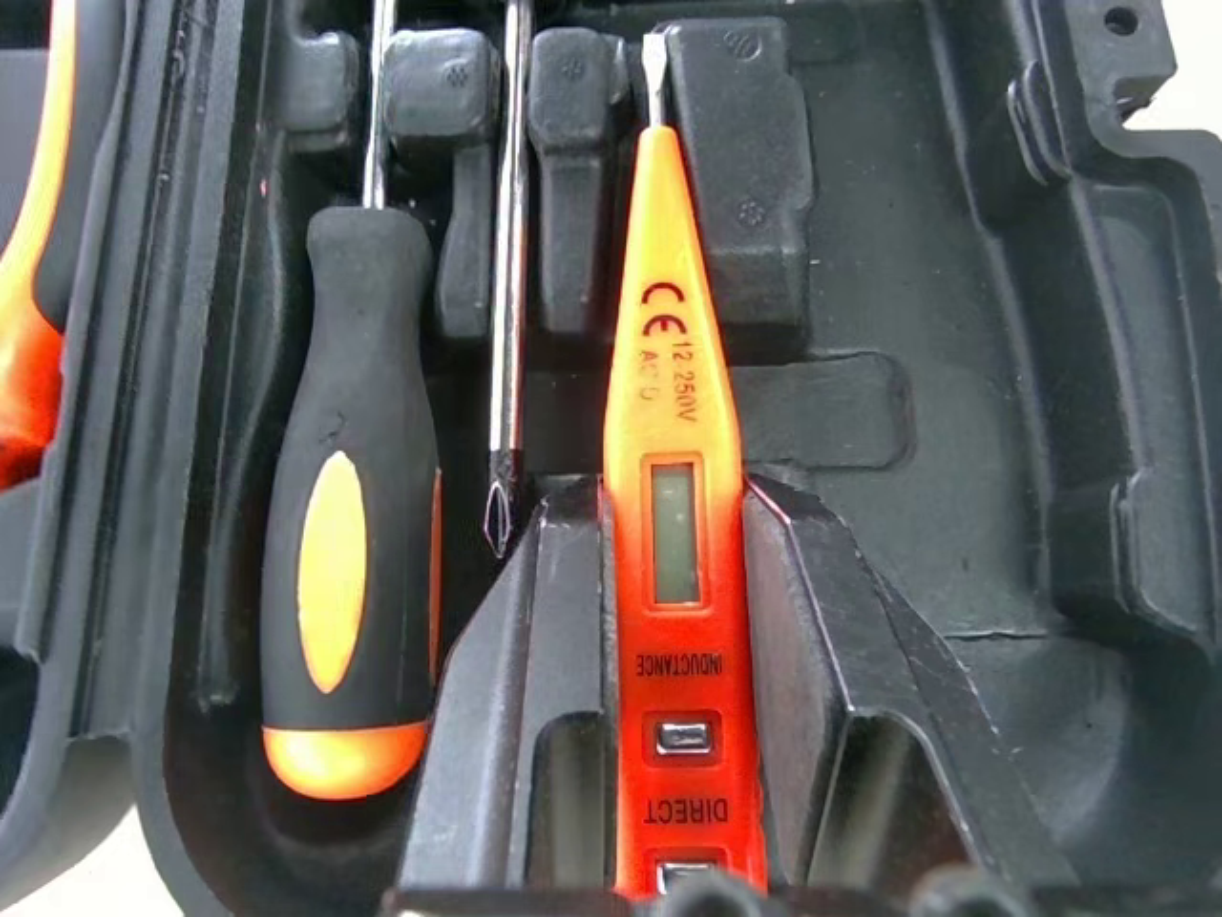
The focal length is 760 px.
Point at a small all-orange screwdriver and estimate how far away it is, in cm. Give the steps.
Location: (673, 575)
Endpoints: (605, 467), (742, 463)
Span in the image = √((742 - 605)² + (467 - 463)²) = 137 px
True span ≈ 1.7 cm
Depth = focal length × true span / span in the image = 760 × 1.7 / 137 = 9.4 cm
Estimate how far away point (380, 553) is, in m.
0.100
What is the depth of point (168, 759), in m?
0.093
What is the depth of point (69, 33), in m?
0.118
